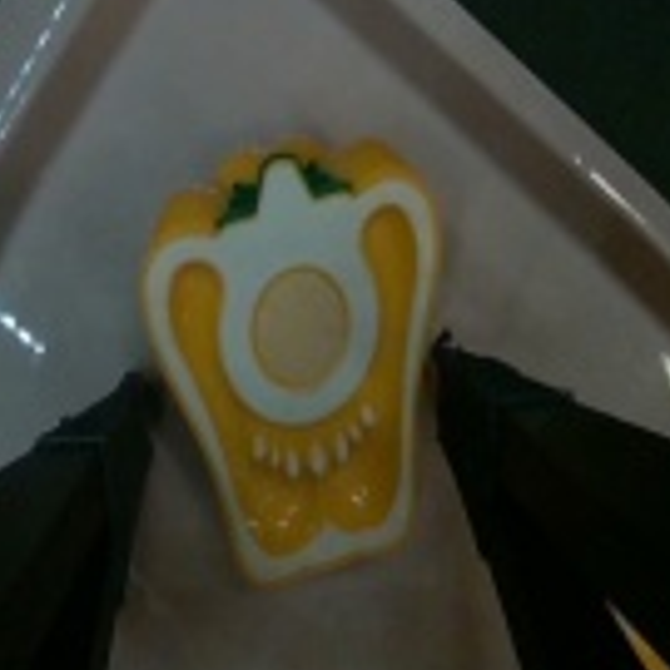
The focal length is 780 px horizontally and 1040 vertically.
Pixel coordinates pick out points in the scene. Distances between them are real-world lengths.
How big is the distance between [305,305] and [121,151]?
4.4 centimetres

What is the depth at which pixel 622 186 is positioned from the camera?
0.152 meters

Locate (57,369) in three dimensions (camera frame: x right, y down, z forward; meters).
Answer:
(-0.054, 0.005, 0.148)

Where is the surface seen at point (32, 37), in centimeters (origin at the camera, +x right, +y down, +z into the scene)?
(-5.4, -4.0, 13.3)

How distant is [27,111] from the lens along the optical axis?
0.442ft

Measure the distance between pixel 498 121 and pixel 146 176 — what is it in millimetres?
67

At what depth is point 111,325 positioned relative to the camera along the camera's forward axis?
5.84 inches

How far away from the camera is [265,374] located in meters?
0.129

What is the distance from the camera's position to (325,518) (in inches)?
5.41

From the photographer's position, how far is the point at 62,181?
14.2cm

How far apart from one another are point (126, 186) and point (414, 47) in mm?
57

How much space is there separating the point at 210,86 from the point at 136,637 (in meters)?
0.085

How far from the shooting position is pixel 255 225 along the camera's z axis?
0.125 meters

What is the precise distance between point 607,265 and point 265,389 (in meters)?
0.072

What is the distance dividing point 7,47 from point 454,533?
0.111m

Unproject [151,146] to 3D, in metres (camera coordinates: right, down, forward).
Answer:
(-0.034, -0.027, 0.143)

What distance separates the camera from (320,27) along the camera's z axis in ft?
0.467

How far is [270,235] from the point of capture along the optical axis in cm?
12.5

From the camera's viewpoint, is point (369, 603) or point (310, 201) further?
point (369, 603)
